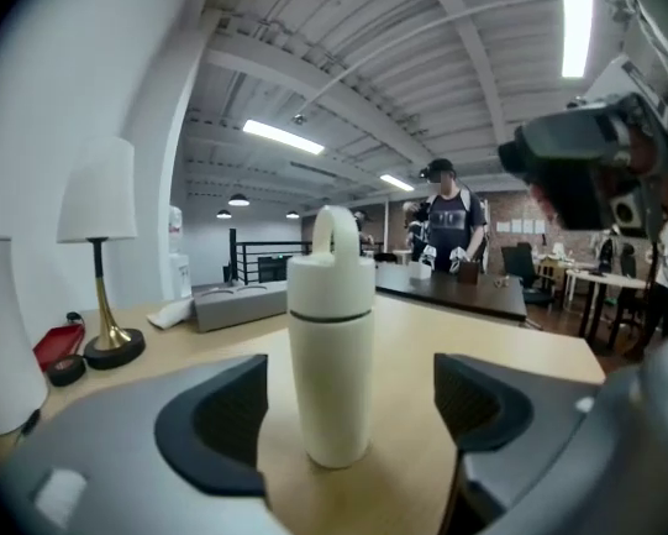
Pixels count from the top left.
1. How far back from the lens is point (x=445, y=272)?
about 41.8in
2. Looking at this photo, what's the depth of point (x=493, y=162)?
about 106.4in
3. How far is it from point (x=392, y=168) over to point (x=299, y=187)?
about 96.8in
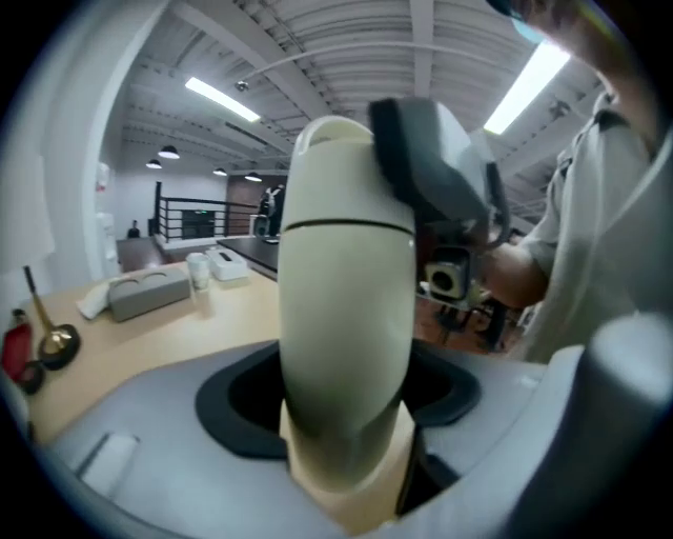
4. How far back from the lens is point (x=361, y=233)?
about 2.6in
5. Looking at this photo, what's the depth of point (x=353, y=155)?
about 2.6in
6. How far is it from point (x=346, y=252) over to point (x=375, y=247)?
about 0.5in
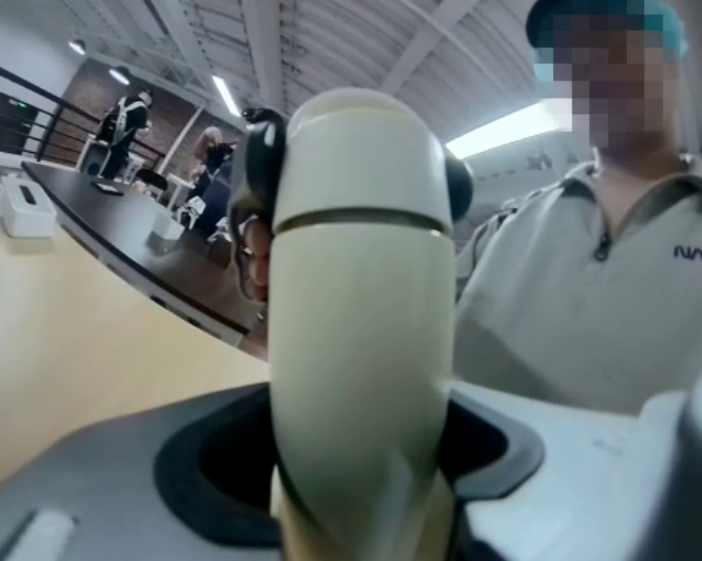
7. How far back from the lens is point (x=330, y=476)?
about 2.6in
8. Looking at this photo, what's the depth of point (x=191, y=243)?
about 32.6in
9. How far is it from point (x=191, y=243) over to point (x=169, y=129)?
about 177.9in
